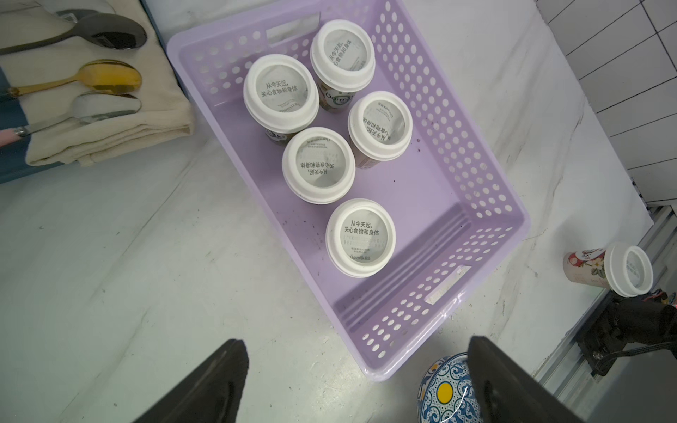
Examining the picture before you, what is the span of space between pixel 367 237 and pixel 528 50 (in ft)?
1.67

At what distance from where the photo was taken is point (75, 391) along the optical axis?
213 millimetres

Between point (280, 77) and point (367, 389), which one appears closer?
point (280, 77)

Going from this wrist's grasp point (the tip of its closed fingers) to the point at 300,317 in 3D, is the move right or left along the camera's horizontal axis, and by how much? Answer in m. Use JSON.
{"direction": "left", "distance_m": 0.055}

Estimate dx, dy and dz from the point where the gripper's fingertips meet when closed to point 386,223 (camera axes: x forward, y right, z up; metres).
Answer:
(0.134, 0.037, 0.040)

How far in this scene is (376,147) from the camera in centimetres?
24.1

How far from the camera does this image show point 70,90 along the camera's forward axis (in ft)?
0.76

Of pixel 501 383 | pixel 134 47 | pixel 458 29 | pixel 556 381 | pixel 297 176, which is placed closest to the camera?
pixel 501 383

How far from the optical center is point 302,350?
0.27 metres

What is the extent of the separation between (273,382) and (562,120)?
631 mm

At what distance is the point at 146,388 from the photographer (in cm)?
22.7

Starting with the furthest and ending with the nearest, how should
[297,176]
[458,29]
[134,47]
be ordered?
[458,29], [134,47], [297,176]

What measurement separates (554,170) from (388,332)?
1.394 ft

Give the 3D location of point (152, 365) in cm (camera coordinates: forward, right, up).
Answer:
(23.1, -19.2, -14.0)

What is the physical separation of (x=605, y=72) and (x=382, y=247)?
2.072 ft

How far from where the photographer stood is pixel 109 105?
0.23 metres

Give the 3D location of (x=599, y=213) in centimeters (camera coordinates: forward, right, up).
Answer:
(45.1, 48.0, -0.1)

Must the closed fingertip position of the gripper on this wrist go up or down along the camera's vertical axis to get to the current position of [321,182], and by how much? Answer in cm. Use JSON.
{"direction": "up", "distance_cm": 7.6}

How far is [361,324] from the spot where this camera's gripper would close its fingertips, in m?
0.21

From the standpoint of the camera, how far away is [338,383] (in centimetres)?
27.6

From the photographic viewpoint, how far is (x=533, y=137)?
16.86 inches

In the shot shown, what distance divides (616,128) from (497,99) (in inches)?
12.95

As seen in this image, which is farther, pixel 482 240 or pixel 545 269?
pixel 545 269

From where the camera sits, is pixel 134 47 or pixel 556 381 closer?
pixel 134 47

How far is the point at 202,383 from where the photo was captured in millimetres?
71

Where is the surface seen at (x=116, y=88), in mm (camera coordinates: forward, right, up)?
(239, -234, 118)

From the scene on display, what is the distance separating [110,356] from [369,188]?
1.026 ft
